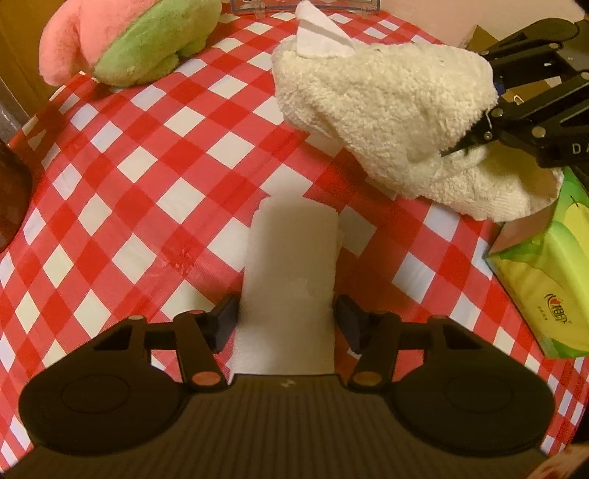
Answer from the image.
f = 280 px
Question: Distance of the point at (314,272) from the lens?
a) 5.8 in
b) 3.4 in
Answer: a

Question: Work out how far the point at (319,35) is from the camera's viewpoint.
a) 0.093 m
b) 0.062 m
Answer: a

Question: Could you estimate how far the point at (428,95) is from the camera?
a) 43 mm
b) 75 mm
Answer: b

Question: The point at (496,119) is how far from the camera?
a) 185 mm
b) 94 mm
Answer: b

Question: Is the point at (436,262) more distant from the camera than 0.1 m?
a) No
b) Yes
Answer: b

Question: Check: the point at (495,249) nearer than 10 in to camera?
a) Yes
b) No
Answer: a

